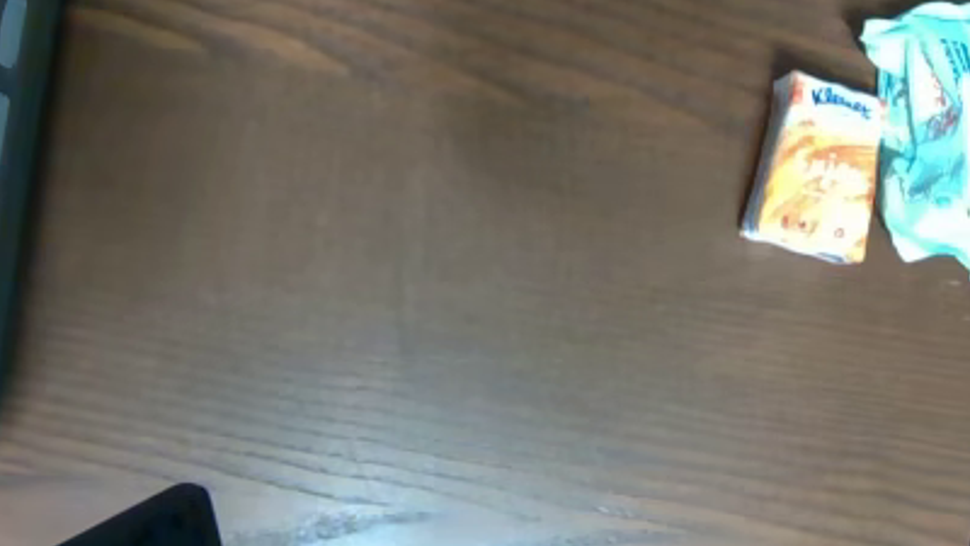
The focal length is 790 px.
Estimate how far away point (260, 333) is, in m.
0.331
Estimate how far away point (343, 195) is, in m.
0.338
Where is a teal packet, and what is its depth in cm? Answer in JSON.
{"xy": [932, 47], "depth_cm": 33.8}
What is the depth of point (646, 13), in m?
0.361
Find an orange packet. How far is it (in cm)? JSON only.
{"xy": [813, 190], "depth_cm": 33.3}
